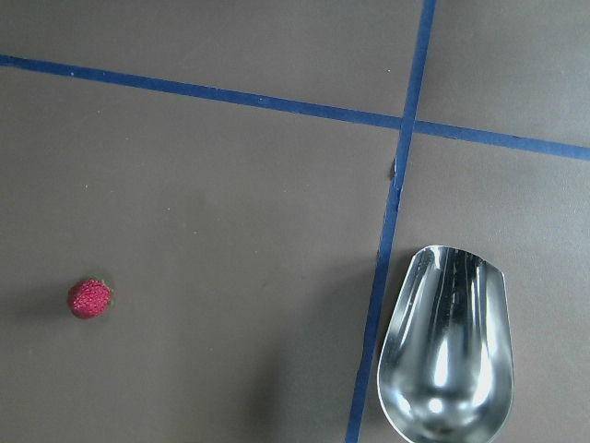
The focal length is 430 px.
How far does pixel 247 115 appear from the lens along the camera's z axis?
0.359 m

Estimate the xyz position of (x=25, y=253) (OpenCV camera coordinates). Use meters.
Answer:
(-0.233, 0.029, 0.366)

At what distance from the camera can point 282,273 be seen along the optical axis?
356mm

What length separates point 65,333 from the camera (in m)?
0.363

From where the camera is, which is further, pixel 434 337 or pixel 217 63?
pixel 217 63

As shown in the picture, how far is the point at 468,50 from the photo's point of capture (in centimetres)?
35.1

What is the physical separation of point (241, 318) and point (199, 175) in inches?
4.93

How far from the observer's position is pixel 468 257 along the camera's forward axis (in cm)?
34.0

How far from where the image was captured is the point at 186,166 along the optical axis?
0.361 metres

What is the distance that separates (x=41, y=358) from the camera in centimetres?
36.4

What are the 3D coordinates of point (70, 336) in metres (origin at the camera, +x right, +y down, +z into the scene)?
(-0.192, 0.099, 0.363)

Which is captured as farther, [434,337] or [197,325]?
[197,325]

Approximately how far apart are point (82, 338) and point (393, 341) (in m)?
0.259

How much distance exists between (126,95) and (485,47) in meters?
0.303

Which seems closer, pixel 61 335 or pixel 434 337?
pixel 434 337

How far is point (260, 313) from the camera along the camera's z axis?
1.168 feet

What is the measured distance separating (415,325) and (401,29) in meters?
0.241

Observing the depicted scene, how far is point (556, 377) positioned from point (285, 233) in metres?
0.249

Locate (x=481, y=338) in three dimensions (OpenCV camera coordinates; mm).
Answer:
(142, 90, 326)

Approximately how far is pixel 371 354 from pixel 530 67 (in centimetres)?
26.9

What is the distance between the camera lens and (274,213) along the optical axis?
357 mm
